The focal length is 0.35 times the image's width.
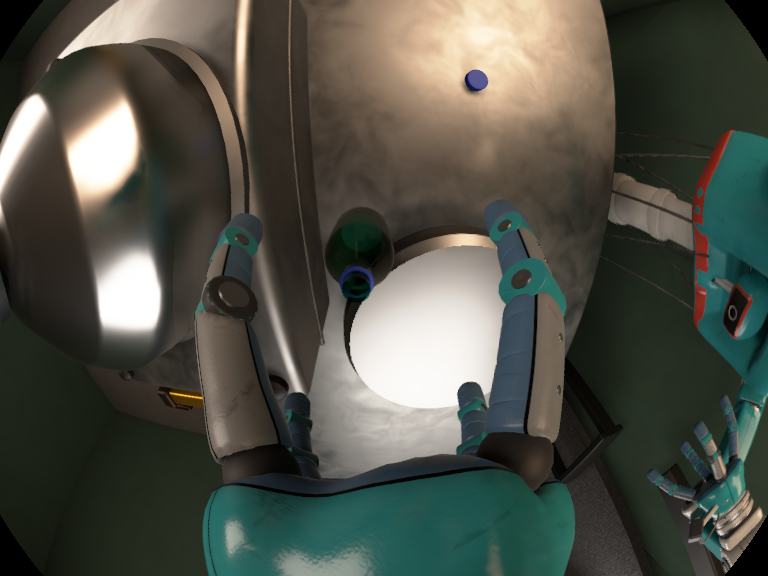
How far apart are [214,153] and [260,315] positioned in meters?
0.112

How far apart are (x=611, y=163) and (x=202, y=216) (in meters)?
0.526

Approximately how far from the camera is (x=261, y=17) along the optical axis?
95 millimetres

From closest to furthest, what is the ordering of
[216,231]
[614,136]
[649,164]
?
[216,231]
[614,136]
[649,164]

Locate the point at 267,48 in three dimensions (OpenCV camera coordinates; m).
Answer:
(-0.078, -0.161, 0.117)

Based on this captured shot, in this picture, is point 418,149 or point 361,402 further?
point 361,402

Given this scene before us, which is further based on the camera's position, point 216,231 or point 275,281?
point 275,281

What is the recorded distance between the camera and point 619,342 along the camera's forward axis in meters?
0.960

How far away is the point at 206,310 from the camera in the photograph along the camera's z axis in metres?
0.054

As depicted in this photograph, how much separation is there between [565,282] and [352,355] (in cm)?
37.4

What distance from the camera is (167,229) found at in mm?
87

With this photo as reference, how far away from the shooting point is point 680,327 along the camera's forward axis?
23.11 inches

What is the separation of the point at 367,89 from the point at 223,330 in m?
0.319

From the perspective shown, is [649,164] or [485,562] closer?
[485,562]

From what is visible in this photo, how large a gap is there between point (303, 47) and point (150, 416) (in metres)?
3.516

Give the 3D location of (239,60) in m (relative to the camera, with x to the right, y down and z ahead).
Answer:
(-0.083, -0.130, 0.098)

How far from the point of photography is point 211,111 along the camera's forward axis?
0.100m

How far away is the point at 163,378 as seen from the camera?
0.678 feet

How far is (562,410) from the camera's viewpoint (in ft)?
4.226

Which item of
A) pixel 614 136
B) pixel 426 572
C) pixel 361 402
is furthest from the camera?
pixel 361 402

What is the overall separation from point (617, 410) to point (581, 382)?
0.943ft

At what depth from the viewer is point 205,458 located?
1787mm

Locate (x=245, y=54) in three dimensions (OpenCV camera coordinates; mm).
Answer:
(-80, -135, 99)
